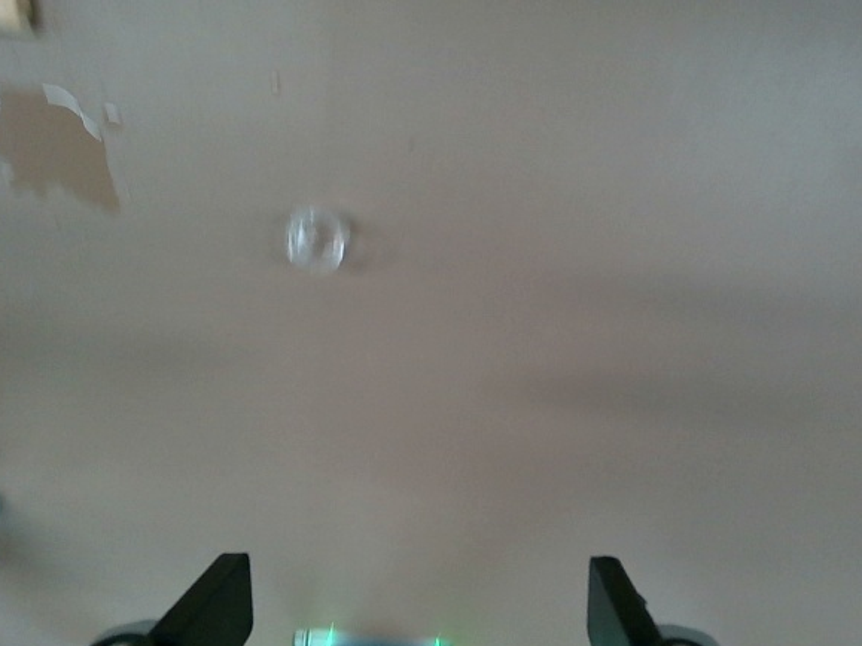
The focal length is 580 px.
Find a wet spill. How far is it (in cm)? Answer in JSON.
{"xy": [49, 142], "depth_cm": 50.2}
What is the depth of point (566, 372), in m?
0.595
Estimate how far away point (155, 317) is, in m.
0.562
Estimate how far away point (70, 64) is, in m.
0.481
